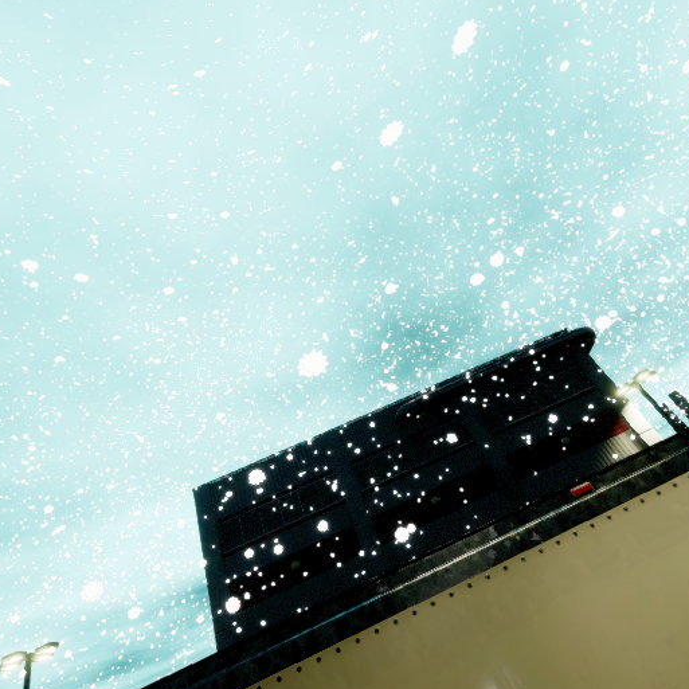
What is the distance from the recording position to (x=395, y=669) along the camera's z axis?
2382 mm

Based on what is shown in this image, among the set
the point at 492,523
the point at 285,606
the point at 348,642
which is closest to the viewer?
the point at 348,642

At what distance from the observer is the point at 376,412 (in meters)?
26.4

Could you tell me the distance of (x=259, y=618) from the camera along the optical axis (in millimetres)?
21412

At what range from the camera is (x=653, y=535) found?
8.16 feet

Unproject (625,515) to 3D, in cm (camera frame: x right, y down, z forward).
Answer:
(174, 106, 257)

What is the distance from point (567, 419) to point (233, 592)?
20.2 m

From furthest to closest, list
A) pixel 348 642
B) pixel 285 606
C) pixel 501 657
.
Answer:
pixel 285 606
pixel 348 642
pixel 501 657

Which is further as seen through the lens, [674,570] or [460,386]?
[460,386]

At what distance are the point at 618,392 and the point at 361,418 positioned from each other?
14.7 m

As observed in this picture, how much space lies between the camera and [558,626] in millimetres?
2341

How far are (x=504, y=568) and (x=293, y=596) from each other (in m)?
22.5

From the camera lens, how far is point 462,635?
2.40 m

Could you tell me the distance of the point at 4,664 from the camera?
21.3m

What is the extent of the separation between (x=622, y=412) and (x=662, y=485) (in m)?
25.0

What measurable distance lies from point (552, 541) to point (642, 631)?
0.58 metres

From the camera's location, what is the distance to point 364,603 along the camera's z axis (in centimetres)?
258

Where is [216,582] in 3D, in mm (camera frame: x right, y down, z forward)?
(-6469, 12289, 22512)

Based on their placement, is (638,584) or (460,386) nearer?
(638,584)

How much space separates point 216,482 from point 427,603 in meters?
25.4

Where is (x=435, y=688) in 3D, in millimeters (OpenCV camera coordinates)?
(498, 1859, 2303)

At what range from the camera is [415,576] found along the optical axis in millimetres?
2643

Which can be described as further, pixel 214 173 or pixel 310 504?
pixel 310 504
